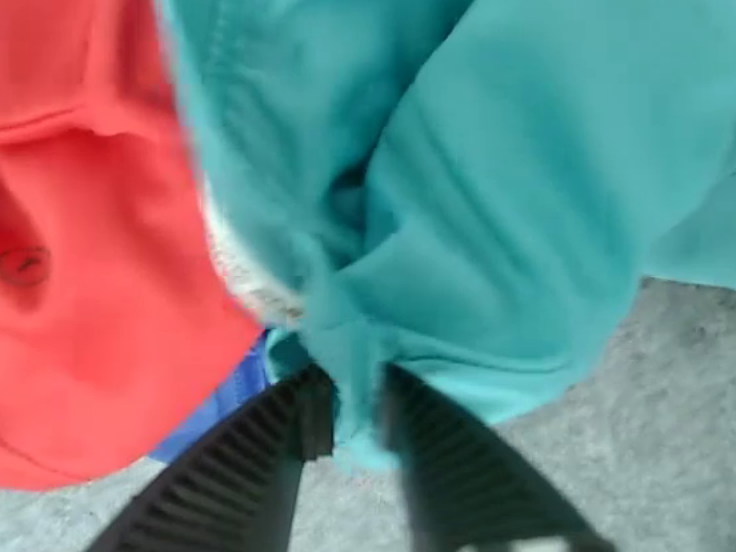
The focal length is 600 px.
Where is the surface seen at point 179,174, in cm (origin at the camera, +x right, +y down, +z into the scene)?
(-4.0, -2.1, 12.7)

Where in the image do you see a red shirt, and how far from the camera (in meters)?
(67,248), 0.125 meters

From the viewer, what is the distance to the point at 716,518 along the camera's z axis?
215mm

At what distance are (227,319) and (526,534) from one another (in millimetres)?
76

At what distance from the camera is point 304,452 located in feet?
0.385

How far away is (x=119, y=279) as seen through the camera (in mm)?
126

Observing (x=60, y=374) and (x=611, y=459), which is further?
(x=611, y=459)

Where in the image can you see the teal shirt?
(479, 222)

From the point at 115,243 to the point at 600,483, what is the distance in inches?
7.14

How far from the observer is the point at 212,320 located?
13.0cm

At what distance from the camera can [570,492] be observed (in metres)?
0.217

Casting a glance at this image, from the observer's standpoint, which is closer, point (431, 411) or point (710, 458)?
point (431, 411)

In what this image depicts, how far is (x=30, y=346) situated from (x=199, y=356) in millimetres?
39

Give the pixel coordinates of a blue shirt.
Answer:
[219, 410]

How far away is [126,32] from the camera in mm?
123

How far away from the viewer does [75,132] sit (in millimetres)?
127

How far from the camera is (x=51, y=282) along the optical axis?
0.126 m

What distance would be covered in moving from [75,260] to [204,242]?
26 millimetres

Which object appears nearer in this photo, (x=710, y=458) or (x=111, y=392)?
(x=111, y=392)

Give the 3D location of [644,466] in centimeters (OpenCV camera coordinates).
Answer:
(9.7, 6.7, 21.2)
